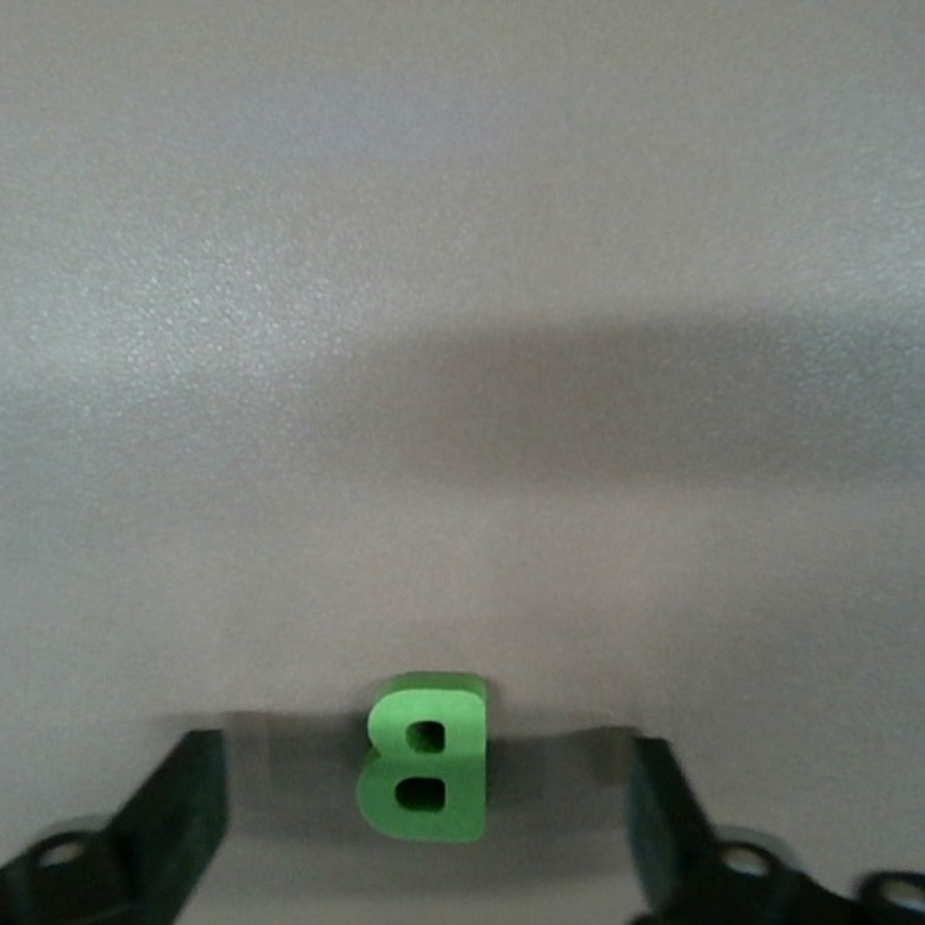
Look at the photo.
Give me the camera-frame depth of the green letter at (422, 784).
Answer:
152 mm.
